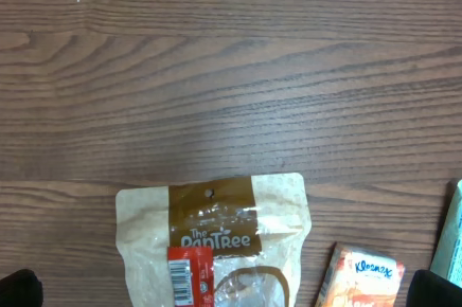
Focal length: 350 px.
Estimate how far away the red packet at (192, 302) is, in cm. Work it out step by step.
True size ≈ 2.8 cm
Endpoints: (175, 303), (213, 301)
Size in pixels = √((213 - 175)² + (303 - 301)²) = 38 px
Depth = focal length × true size / size in pixels = 350 × 2.8 / 38 = 25.8 cm
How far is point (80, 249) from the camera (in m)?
0.28
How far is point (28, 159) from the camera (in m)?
0.28
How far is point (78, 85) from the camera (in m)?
0.28
